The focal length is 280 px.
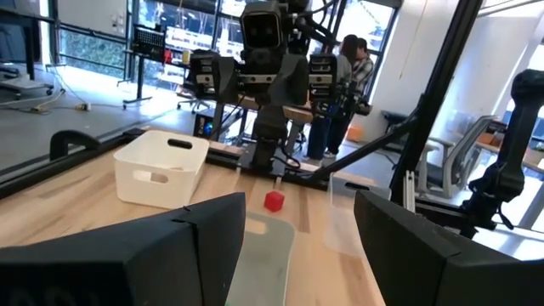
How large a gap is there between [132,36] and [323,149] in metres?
3.119

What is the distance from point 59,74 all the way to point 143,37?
1.527 metres

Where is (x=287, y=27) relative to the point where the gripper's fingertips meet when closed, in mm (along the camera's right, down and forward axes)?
(5, -174, 221)

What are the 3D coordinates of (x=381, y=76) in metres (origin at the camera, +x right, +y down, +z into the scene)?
(1.751, -1.299, 4.516)

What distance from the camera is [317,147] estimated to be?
10.645 ft

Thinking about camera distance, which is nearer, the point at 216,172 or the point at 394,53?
the point at 216,172

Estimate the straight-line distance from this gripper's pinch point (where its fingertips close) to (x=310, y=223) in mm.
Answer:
474

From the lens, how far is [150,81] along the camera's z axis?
429.5 cm

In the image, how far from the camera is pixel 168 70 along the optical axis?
4235mm

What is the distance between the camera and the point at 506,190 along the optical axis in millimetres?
672

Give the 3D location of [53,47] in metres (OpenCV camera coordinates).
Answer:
(-3.367, -1.650, 4.133)

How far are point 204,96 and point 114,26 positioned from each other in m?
4.838

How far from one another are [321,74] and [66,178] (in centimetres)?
50.1

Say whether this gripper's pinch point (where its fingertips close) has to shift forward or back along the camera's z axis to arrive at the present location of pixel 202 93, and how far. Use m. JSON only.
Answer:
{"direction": "forward", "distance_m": 0.259}

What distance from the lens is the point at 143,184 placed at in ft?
1.545

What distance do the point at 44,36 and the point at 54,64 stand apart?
40.5 cm

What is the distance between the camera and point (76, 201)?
1.495ft

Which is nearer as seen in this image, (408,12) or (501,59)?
(501,59)

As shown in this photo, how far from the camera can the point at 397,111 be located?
15.146 ft

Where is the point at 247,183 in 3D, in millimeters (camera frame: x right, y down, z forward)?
(-66, 67, 675)

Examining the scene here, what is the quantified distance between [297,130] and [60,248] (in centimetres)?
204.4

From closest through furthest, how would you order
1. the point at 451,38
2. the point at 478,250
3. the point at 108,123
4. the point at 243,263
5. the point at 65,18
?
the point at 478,250 < the point at 243,263 < the point at 451,38 < the point at 108,123 < the point at 65,18

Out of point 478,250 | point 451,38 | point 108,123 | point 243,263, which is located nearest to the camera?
point 478,250

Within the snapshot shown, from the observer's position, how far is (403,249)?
74 millimetres

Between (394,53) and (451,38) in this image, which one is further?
(394,53)

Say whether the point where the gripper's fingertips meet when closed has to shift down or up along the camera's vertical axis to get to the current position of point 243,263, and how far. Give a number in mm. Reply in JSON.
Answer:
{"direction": "down", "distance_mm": 141}

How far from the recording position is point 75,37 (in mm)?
4207
